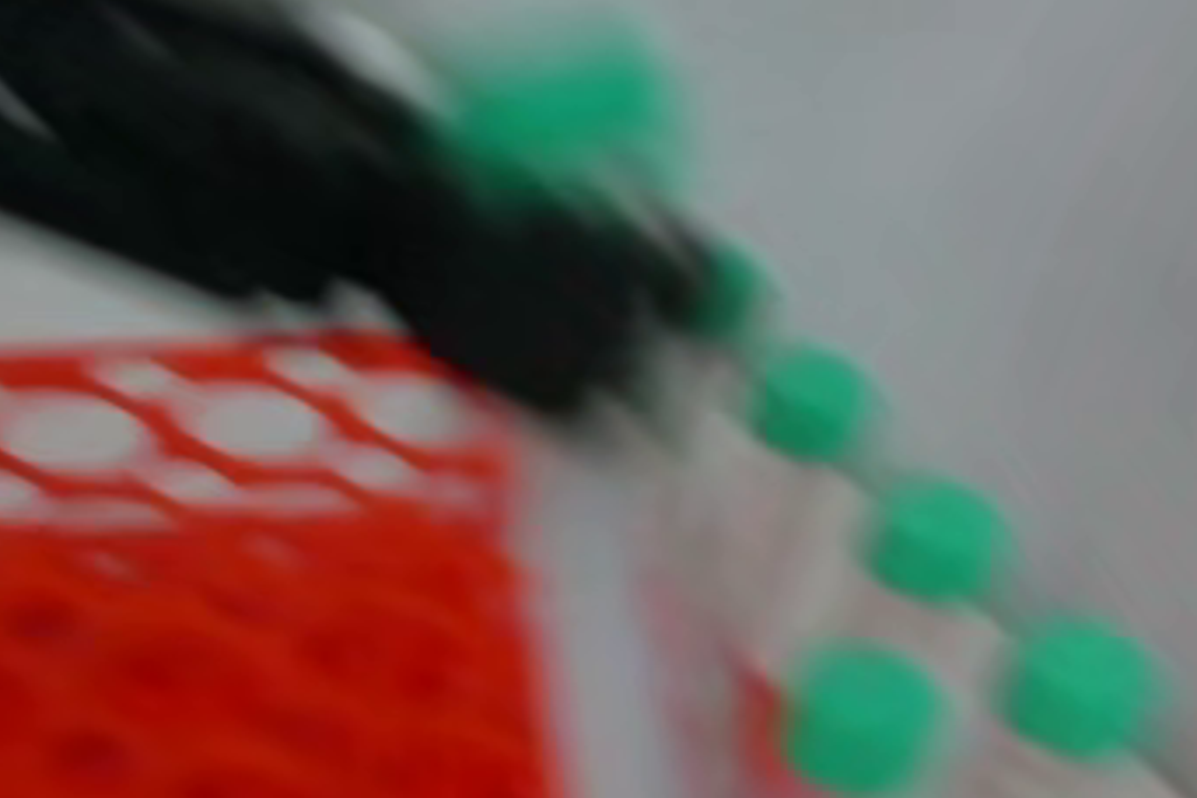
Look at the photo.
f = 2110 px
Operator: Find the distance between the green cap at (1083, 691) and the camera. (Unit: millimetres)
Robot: 284 millimetres
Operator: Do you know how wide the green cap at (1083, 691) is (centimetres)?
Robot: 2.2 centimetres
